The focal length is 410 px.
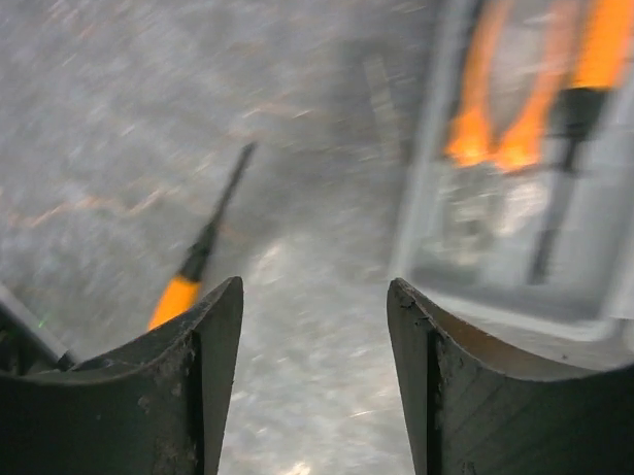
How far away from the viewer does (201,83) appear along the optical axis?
284 millimetres

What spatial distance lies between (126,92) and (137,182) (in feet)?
0.221

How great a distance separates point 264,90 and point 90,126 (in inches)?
5.77

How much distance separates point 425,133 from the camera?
0.759ft

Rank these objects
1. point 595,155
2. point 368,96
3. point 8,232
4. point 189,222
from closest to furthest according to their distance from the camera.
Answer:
point 595,155 → point 368,96 → point 189,222 → point 8,232

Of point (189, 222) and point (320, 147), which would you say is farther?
point (189, 222)

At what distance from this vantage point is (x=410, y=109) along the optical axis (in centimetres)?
25.0

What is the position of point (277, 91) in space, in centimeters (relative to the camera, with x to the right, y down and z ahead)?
(-2.6, -9.8, 27.0)

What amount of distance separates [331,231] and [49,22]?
0.272 meters

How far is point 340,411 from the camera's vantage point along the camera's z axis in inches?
11.26

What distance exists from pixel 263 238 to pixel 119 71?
0.166 meters

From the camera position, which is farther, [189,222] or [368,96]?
[189,222]

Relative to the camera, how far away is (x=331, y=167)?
26.7 cm

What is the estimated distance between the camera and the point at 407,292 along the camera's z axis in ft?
0.415

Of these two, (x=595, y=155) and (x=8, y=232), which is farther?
(x=8, y=232)

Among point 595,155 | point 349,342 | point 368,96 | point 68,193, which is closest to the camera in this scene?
point 595,155

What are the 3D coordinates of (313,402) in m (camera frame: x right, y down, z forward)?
(-0.002, 0.119, 0.291)

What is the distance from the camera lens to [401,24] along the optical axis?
0.245m

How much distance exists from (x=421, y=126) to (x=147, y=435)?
229mm

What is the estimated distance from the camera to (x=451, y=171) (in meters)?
0.229

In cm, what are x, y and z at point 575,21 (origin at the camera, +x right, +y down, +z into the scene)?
(13.0, -10.9, 20.1)

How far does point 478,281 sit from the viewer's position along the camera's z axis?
24.2 centimetres

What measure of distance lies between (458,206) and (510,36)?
0.092m
